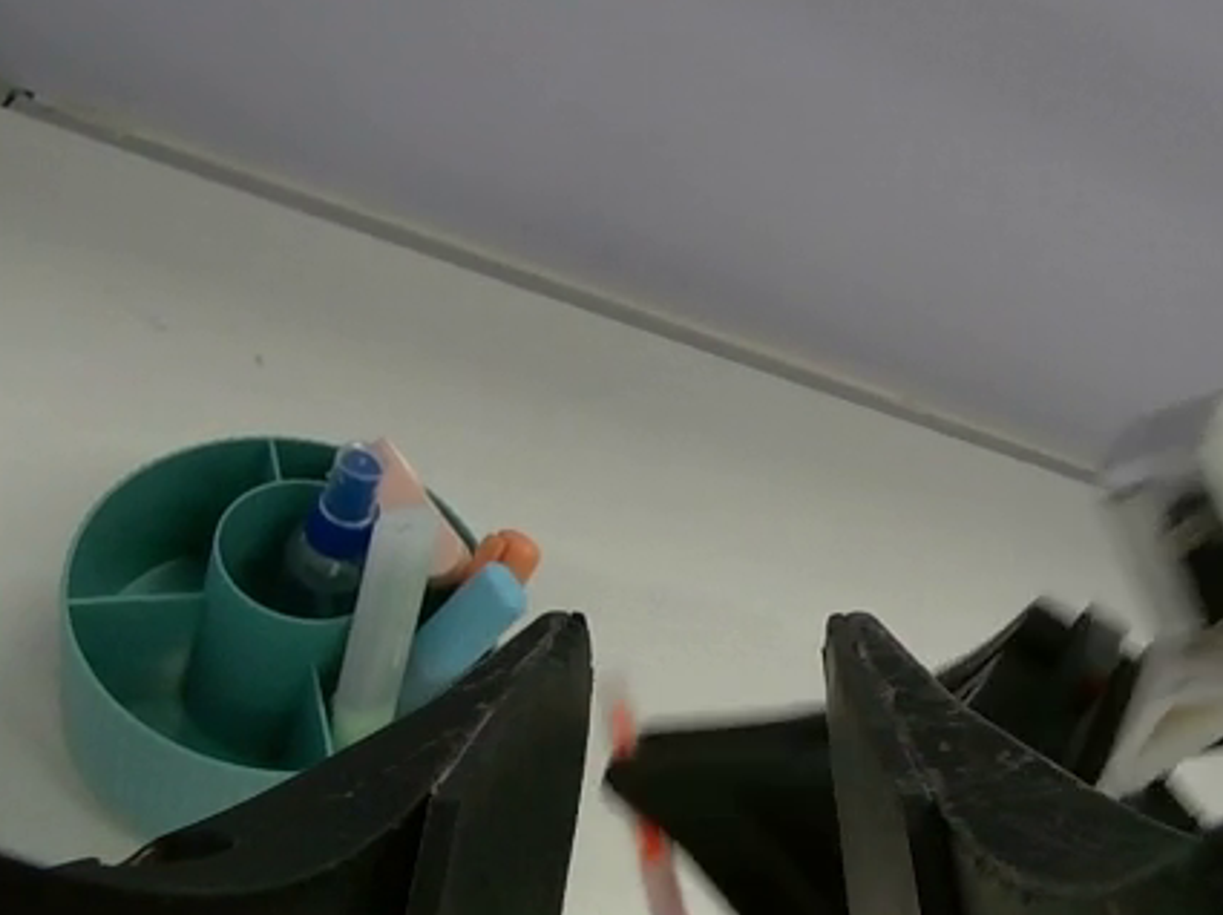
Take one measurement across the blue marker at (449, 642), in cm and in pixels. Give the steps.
True size ≈ 5.7 cm
Endpoints: (404, 688), (514, 578)
Apparent size = √((514 - 404)² + (688 - 578)²) = 156 px
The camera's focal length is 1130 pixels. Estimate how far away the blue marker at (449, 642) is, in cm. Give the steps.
Distance = focal length × true size / apparent size = 1130 × 5.7 / 156 = 41.3 cm
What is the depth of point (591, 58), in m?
0.662
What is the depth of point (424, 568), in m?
0.374
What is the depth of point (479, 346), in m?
0.665
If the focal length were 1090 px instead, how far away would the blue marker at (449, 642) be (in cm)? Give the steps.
Distance = focal length × true size / apparent size = 1090 × 5.7 / 156 = 39.8 cm
